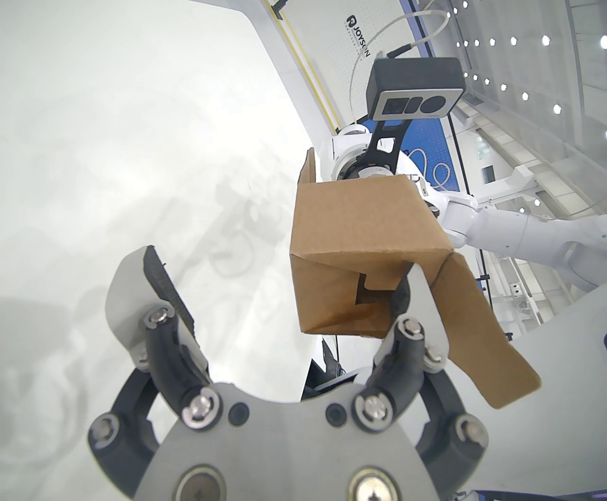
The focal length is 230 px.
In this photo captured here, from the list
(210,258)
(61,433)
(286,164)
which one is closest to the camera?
(61,433)

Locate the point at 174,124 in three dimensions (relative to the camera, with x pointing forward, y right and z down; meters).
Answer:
(0.279, -0.146, -0.164)

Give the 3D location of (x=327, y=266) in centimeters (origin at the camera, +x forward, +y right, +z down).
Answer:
(11.9, 2.0, 0.7)

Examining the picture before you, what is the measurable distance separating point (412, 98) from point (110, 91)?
29.0 cm

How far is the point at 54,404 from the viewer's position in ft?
0.466

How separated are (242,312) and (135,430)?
242 mm

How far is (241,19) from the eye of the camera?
1.515 feet

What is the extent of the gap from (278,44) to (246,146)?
8.285ft

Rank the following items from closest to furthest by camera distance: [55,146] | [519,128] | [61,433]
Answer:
[61,433]
[55,146]
[519,128]

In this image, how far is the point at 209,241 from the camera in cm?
28.7

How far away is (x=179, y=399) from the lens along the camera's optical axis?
0.202 ft

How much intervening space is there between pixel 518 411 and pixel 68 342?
0.519 metres

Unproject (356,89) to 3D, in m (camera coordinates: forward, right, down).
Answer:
(2.485, 0.755, -1.860)

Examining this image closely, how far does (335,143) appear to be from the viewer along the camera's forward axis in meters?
0.318

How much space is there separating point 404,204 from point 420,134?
9.932 ft

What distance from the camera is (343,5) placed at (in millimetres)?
2039

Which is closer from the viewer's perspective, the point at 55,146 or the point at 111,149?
the point at 55,146

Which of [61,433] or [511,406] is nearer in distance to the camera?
[61,433]

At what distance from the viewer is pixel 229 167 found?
34.6 centimetres

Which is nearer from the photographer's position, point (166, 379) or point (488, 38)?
point (166, 379)

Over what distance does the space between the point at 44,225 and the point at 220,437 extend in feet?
0.706

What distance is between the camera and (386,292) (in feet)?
0.452

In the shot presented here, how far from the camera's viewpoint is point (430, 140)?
2464mm
